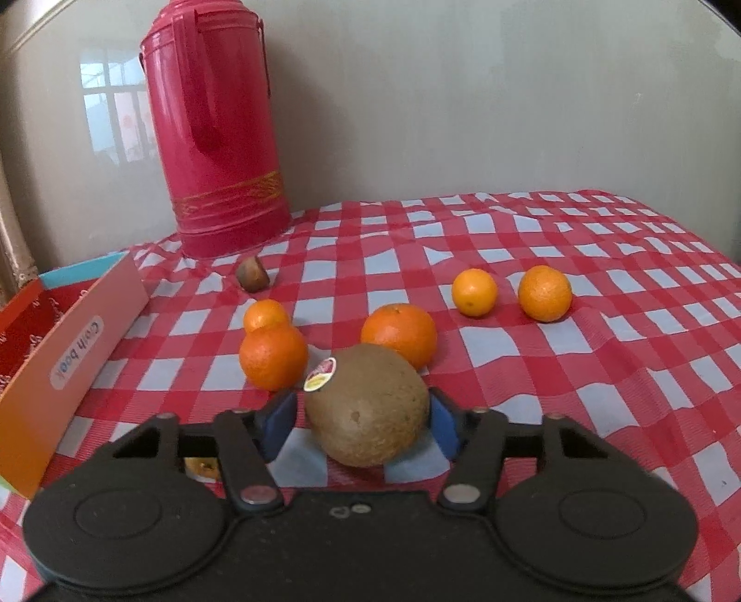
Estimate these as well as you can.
Input: To approach the tall red thermos flask at column 204, row 63 from the side away from the brown fruit at column 369, row 415, do I come in from the right or left, in the camera view? Return JSON.
Output: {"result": "left"}
Input: To make 'the tall red thermos flask at column 204, row 63 is ___ the camera than the brown fruit at column 369, row 415' true, which would you put in the blank, farther from or closer to? Return JSON.
Output: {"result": "farther from"}
Input: Pulling a blind down over this picture from the top, which disappears first: the tall red thermos flask at column 204, row 63 or the small round sticker at column 323, row 373? Return JSON.
Output: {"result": "the tall red thermos flask"}
Input: One statement says the tall red thermos flask at column 204, row 63 is right of the image centre; another says it is left. Which should be rejected, the first or the second? Return JSON.
Output: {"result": "the first"}
Input: Would the brown fruit at column 369, row 415 need a longer hook than the tall red thermos flask at column 204, row 63 to pull it in to the camera? Return JSON.
Output: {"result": "no"}
